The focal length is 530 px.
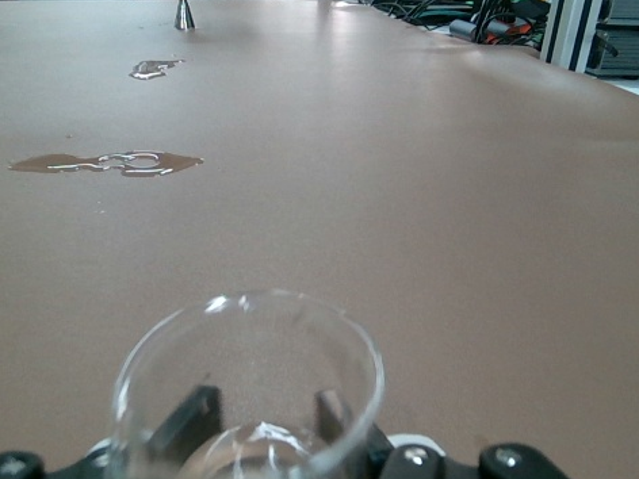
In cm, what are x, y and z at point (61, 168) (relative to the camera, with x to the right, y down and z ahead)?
(-17.2, -4.7, 34.1)

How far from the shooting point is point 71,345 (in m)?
0.193

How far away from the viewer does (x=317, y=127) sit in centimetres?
43.5

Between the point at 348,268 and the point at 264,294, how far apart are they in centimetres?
4.6

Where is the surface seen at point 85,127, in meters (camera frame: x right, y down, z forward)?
(-0.191, -0.091, 0.418)

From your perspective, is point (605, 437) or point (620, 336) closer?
point (605, 437)

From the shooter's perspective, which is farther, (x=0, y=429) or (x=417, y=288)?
(x=417, y=288)

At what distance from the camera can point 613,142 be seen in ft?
1.376

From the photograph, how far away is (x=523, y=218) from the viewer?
297 mm

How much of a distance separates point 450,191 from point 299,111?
19.9 centimetres

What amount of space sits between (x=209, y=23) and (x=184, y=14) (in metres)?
0.105

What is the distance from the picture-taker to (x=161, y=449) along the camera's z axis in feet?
0.393

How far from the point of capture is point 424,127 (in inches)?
17.42

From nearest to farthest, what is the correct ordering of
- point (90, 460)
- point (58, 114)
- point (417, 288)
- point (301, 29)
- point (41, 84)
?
point (90, 460), point (417, 288), point (58, 114), point (41, 84), point (301, 29)

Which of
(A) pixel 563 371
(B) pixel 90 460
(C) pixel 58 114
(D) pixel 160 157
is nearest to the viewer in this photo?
(B) pixel 90 460

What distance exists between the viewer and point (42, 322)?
0.668 ft

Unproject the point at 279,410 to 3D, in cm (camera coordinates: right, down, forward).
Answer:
(-1.2, 5.3, 16.3)

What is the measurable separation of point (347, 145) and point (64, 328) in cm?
25.1

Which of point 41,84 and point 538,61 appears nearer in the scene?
point 41,84

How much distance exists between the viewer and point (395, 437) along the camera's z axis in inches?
6.43

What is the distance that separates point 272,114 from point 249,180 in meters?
0.151

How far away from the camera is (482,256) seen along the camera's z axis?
0.259m

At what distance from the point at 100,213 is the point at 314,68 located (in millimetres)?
435
